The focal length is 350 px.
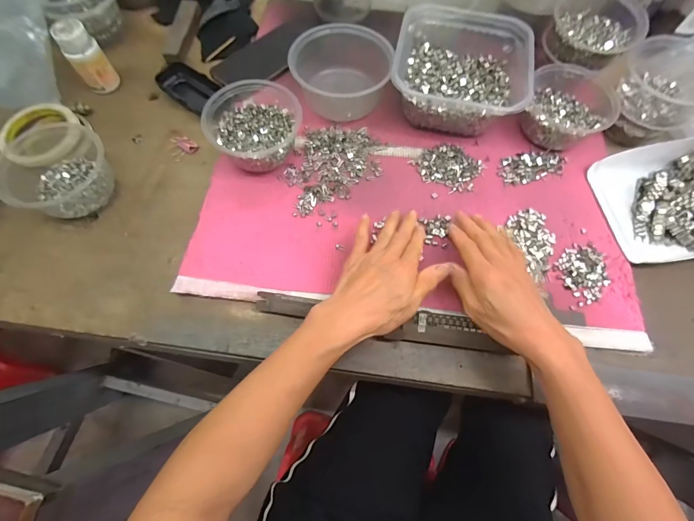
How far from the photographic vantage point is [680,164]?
45.6cm

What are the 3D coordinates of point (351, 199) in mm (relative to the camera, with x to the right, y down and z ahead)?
(6, -77, 444)

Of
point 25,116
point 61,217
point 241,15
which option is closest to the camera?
point 61,217

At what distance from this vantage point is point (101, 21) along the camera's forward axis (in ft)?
1.742

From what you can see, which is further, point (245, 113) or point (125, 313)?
point (245, 113)

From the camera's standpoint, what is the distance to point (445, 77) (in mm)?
508

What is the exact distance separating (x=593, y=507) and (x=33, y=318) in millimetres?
565

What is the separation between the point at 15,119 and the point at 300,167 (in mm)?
379

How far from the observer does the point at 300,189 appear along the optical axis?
1.470 ft

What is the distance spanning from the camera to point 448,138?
19.12 inches

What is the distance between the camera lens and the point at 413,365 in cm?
37.9

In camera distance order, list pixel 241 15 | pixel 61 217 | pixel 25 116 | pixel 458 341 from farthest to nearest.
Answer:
1. pixel 241 15
2. pixel 25 116
3. pixel 61 217
4. pixel 458 341

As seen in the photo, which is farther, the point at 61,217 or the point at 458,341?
the point at 61,217

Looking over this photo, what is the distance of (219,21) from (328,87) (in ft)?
0.755

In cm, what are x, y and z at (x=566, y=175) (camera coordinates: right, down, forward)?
(29.1, -11.3, 46.5)

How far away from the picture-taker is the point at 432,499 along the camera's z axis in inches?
20.59

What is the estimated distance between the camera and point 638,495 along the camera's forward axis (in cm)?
27.2

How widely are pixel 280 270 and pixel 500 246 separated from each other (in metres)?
0.242

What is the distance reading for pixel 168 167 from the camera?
470 millimetres

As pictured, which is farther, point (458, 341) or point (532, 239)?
point (532, 239)

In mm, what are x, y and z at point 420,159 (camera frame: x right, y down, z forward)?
(98, -133, 465)

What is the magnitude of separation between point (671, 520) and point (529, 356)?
0.148 m

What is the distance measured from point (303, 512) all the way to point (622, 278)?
484 mm
